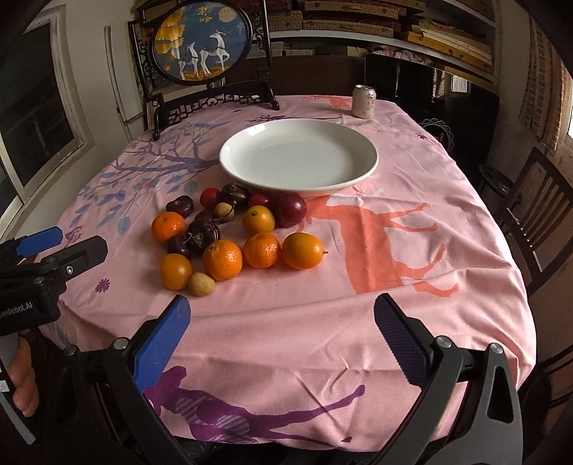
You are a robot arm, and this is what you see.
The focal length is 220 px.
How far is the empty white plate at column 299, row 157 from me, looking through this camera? 0.358 metres
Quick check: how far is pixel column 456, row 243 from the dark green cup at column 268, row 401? no dark green cup visible
